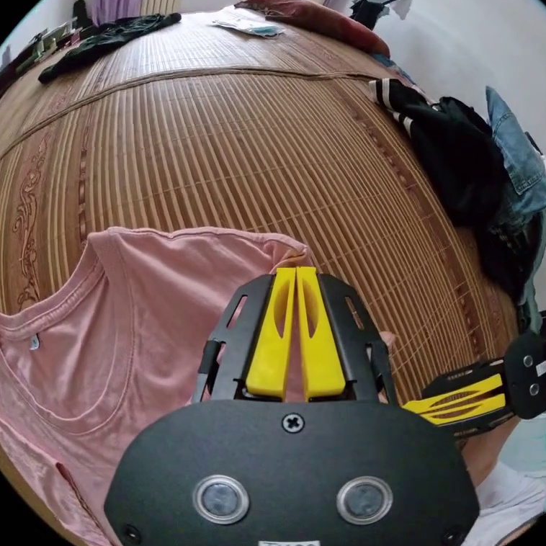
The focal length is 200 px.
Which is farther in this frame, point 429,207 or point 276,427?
point 429,207

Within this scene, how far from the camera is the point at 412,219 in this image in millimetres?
304

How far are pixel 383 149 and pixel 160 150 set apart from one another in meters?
0.404

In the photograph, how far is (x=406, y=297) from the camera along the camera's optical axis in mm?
260

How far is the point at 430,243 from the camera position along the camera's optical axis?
0.302m

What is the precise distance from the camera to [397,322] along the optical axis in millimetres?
246

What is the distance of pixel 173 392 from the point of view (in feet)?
0.524

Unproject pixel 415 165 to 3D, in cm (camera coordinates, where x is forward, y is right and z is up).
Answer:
(32.8, 29.9, 23.1)

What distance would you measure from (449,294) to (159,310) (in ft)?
1.480

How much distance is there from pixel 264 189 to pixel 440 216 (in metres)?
0.355

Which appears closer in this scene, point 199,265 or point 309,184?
point 199,265

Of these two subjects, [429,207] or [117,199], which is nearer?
[117,199]

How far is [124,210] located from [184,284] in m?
0.119

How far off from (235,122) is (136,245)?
23.3 cm

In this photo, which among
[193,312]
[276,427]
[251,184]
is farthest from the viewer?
[251,184]

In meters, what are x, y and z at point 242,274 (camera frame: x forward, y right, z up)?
(0.204, -0.031, -0.001)

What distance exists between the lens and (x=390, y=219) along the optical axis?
288 millimetres

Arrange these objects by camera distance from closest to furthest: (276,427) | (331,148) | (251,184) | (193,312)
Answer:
(276,427) < (193,312) < (251,184) < (331,148)

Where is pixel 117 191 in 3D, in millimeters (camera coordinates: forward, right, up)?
(191, -187, 94)

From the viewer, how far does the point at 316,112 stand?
0.314m

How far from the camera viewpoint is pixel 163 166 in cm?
21.4

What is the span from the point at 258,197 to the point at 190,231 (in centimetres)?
9.3

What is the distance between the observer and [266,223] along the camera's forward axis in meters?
0.230
